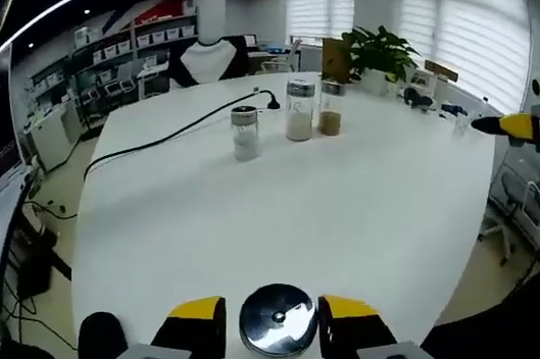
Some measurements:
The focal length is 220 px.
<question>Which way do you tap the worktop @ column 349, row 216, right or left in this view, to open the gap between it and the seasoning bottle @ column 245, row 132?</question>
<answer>Right</answer>
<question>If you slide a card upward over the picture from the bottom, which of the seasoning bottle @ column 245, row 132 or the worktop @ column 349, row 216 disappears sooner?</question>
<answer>The worktop</answer>
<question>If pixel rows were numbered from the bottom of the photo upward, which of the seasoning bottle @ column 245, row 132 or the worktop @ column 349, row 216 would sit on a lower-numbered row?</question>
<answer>The worktop</answer>
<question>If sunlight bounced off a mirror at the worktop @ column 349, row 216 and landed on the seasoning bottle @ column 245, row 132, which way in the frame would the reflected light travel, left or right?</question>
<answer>Left</answer>
